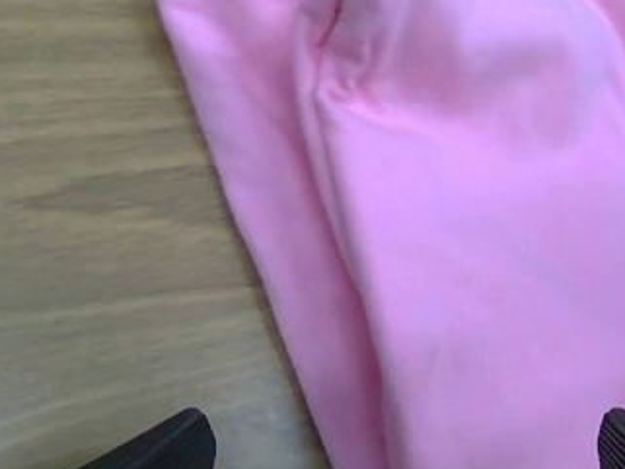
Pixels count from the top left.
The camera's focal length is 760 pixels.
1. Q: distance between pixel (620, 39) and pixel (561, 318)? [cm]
10.3 cm.
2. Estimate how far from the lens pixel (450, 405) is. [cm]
18.4 cm.
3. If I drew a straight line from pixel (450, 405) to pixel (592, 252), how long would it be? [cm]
7.5 cm.
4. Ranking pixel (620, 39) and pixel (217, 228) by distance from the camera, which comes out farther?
Pixel (620, 39).
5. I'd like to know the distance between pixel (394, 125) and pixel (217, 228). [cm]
5.7 cm.
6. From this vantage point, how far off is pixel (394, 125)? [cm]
20.5 cm.
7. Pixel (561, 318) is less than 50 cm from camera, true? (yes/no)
Yes.
